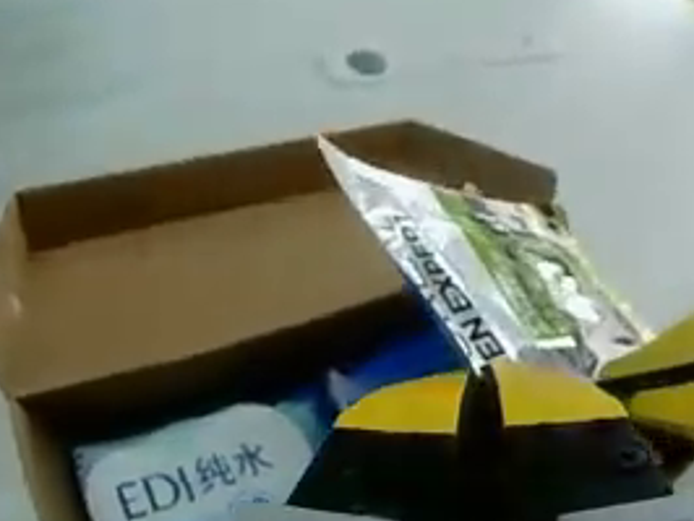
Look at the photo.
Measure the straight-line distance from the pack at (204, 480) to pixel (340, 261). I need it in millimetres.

140

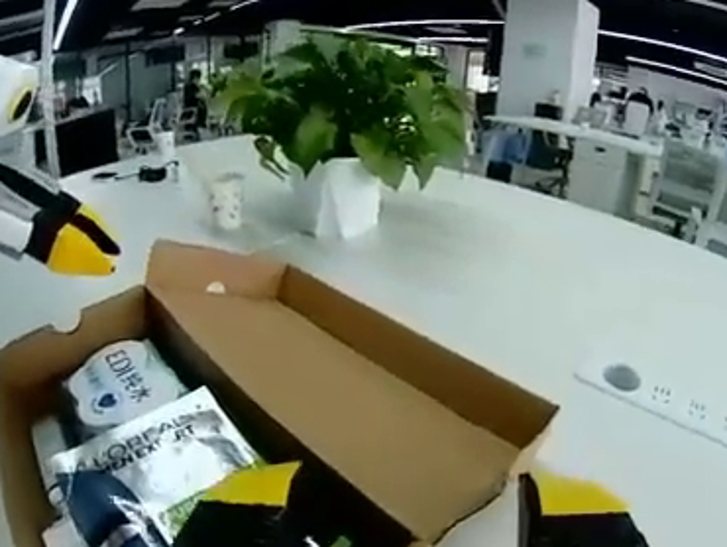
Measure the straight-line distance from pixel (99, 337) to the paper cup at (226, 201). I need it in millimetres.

406

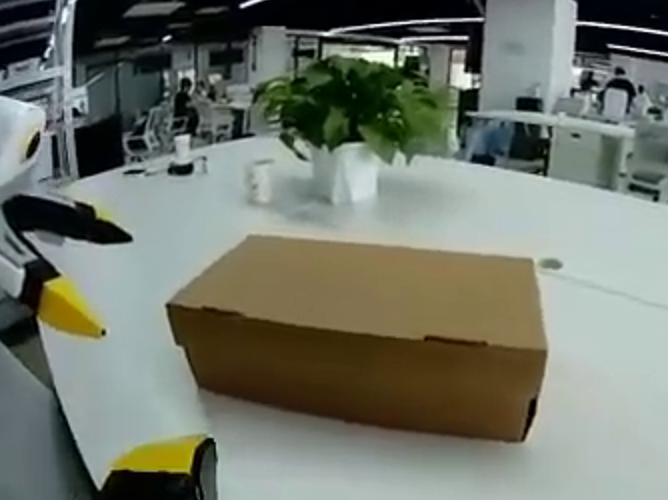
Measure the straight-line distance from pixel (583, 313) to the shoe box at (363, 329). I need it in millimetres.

305

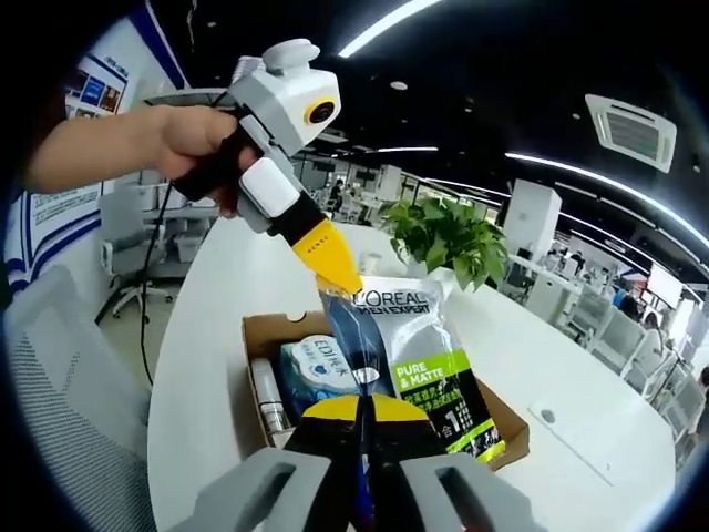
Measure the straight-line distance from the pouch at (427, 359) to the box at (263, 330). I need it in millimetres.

235

